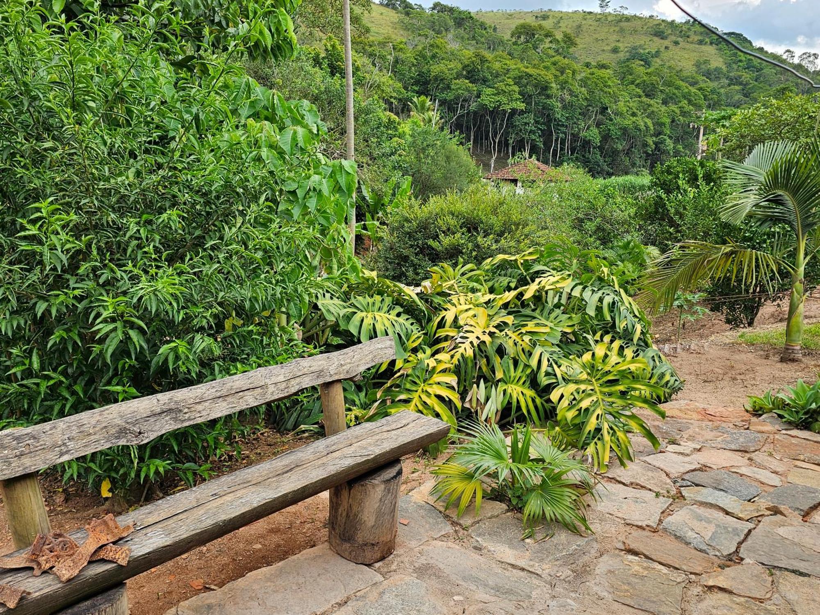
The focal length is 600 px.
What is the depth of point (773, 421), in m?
4.293
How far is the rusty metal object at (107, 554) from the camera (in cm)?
161.9
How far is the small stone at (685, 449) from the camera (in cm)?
377.0
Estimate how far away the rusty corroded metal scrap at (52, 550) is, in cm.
160.2
